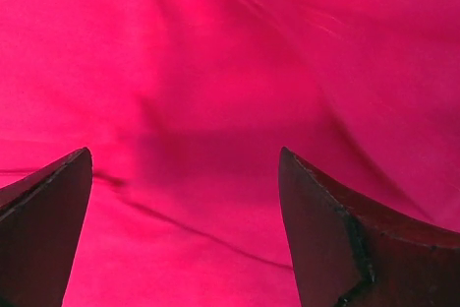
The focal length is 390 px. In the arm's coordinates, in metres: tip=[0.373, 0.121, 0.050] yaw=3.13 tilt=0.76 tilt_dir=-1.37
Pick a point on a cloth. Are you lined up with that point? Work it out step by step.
Cloth: pixel (185, 28)
Going straight down, the gripper lands at: (200, 141)
Offset right in the picture ≈ -0.008 m
Offset up in the picture ≈ 0.052 m
Picture right, in the arm's axes = (cos(yaw), sin(yaw)) = (cos(3.13), sin(3.13)) = (-1.000, 0.012)
Picture up, in the arm's axes = (-sin(yaw), cos(yaw)) = (-0.012, -1.000)
Move = offset right * picture right + offset up * picture up = -0.008 * (-1.000, 0.012) + 0.052 * (-0.012, -1.000) = (0.007, -0.052) m
Target = tip + move = (0.373, 0.121) + (0.007, -0.052) = (0.380, 0.069) m
Distance to move = sqrt(0.007^2 + (-0.052)^2) = 0.052 m
Lined up (within 0.02 m)? 0.052 >= 0.02, so no
